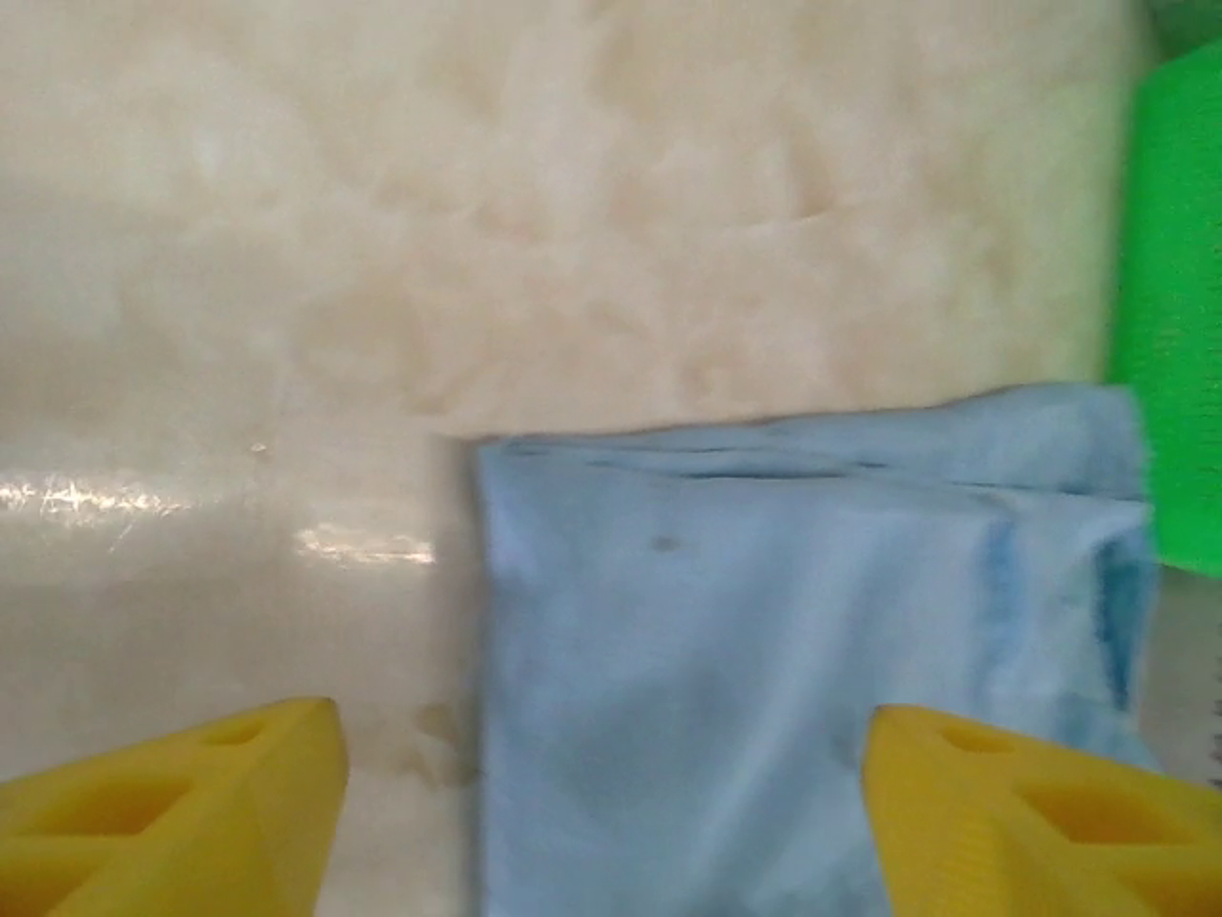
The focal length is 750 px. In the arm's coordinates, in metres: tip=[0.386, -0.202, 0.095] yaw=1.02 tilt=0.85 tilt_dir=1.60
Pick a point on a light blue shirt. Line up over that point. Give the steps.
Light blue shirt: pixel (764, 650)
Spot straight below the gripper: (335, 625)
Error right in the image ~ 0.095 m
Error up in the image ~ -0.015 m
Image right, in the arm's axes = (cos(yaw), sin(yaw)) = (cos(1.02), sin(1.02)) = (0.523, 0.852)
Image up, in the arm's axes = (-sin(yaw), cos(yaw)) = (-0.852, 0.523)
Move = error right * image right + error up * image up = 0.095 * (0.523, 0.852) + (-0.015) * (-0.852, 0.523) = (0.062, 0.073) m
Goal = tip + move = (0.386, -0.202) + (0.062, 0.073) = (0.448, -0.129) m
Distance to move = sqrt(0.062**2 + 0.073**2) = 0.096 m
Lined up before the move (within 0.02 m)? 0.096 >= 0.02, so no
